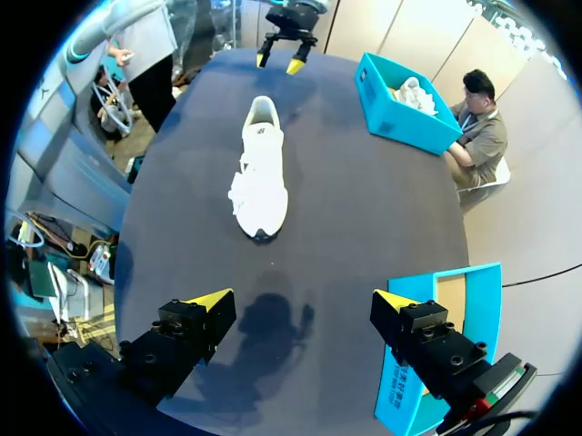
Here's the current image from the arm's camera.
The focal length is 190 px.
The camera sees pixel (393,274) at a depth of 0.379 metres.
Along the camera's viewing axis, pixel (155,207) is 0.345 metres out.
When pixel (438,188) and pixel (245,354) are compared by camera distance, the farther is pixel (438,188).
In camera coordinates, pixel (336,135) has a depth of 0.473 metres.
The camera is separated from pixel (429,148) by 0.510 metres.
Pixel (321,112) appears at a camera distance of 0.498 metres.
